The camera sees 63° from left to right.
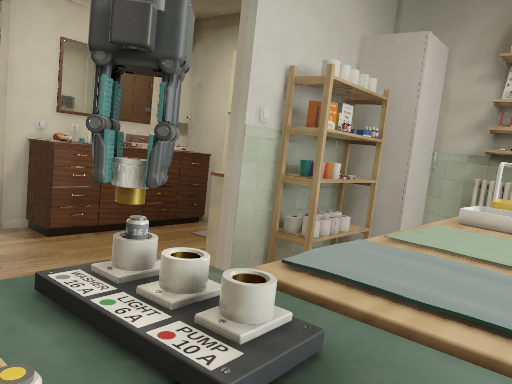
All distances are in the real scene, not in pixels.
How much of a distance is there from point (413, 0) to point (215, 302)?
387.1 centimetres

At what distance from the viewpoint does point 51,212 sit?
364.4cm

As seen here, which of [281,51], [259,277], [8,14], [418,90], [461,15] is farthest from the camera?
[8,14]

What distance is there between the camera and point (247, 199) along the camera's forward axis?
2435 millimetres

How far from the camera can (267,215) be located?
2612mm

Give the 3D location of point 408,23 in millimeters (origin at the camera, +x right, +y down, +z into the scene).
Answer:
(1315, -1453, 3569)

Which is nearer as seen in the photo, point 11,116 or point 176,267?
point 176,267

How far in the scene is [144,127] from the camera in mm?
4859

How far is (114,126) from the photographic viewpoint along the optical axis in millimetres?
378

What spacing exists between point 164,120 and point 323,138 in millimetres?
2091

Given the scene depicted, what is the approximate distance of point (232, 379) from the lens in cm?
25.0

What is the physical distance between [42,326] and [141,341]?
9.9cm

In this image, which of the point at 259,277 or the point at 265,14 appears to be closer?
the point at 259,277

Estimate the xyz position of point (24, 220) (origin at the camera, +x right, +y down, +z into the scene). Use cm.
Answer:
(-221.7, 27.3, 396.5)

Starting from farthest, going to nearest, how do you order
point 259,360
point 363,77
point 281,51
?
point 363,77
point 281,51
point 259,360

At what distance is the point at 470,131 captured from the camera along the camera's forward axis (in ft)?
10.756

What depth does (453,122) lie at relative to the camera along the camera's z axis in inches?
132.12

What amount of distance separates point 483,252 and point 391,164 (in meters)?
2.447

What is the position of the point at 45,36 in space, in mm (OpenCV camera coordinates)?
(-1968, -1454, 3871)

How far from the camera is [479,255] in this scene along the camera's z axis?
28.38 inches

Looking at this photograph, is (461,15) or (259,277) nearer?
(259,277)

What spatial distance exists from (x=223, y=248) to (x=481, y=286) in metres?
1.999

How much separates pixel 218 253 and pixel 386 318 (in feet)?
6.931
